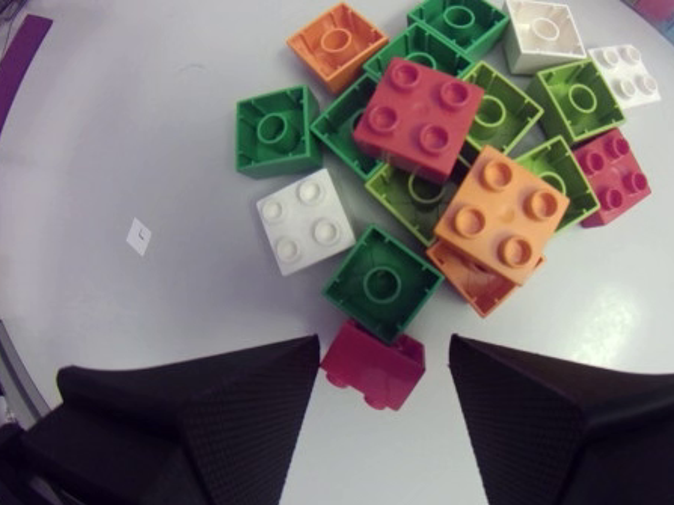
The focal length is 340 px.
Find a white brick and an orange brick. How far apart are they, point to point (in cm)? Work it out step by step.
White brick: at (309, 234), depth ≈ 12.4 cm
Orange brick: at (504, 211), depth ≈ 9.5 cm
Difference in the image plane ≈ 6.3 cm
Depth difference = 12.4 − 9.5 = 2.9 cm
Total distance = √(difference in the image plane² + depth difference²) = √(6.3² + 2.9²) = 6.9 cm
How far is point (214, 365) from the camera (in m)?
0.072
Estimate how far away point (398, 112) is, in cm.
9.4
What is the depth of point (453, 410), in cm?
13.9
